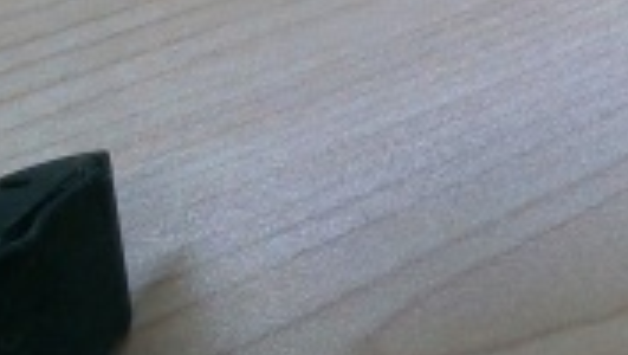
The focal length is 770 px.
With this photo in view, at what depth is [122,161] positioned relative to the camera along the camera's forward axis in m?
0.114

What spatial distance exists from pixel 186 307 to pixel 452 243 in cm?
3.6

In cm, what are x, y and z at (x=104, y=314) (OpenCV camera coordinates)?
(-2.2, 1.4, 8.7)

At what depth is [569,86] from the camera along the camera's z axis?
109 mm

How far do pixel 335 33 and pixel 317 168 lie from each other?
2.2 centimetres

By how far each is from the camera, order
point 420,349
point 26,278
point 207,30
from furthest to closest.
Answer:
point 207,30
point 420,349
point 26,278

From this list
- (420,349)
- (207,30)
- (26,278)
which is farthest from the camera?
(207,30)

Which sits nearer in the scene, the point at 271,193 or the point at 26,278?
the point at 26,278

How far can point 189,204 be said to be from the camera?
110 mm

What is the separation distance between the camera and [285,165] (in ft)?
0.362

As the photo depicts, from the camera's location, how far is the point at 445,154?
4.24 inches

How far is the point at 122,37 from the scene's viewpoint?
0.400 ft

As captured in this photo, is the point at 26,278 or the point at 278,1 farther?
the point at 278,1

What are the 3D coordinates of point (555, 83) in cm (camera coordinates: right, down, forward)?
(3.6, -1.4, 11.0)

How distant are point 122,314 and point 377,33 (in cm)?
5.4

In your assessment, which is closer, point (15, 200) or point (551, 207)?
point (15, 200)

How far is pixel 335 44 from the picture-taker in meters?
0.117

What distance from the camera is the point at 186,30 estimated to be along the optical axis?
12.1 centimetres

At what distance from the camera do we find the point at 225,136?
0.371ft

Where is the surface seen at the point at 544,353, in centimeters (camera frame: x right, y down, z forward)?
(2.9, 2.2, 9.6)

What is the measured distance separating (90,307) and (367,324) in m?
0.034

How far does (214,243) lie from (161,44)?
34mm
